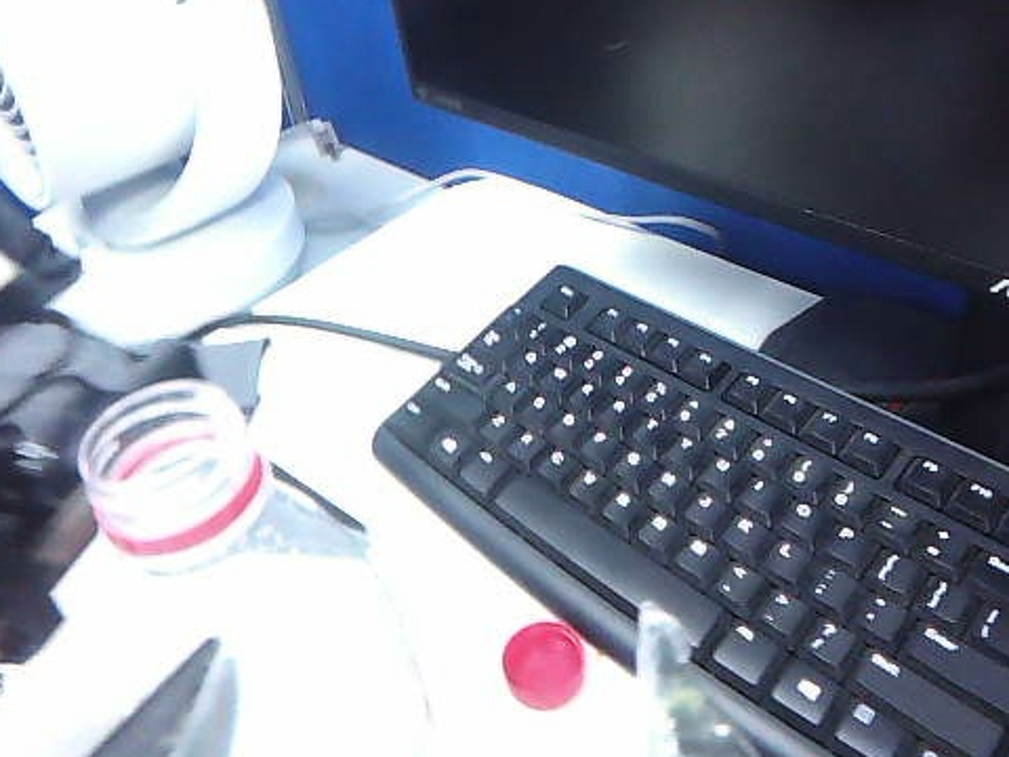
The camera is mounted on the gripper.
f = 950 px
Q: which one closer to camera, the white fan seen at (93, 64) or the red cap seen at (545, 665)?
A: the red cap
Q: Does the red cap seen at (545, 665) stretch wider than 2 cm?
A: yep
